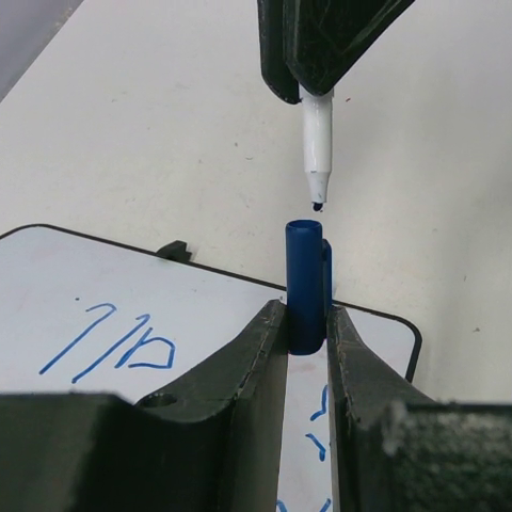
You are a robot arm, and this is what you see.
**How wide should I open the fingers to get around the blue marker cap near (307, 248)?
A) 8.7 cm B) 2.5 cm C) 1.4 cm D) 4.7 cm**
C

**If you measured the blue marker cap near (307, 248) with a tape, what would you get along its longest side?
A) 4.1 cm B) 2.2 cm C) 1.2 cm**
A

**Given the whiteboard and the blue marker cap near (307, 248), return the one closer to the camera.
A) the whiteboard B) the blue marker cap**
B

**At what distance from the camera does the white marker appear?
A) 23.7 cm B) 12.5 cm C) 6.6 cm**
B

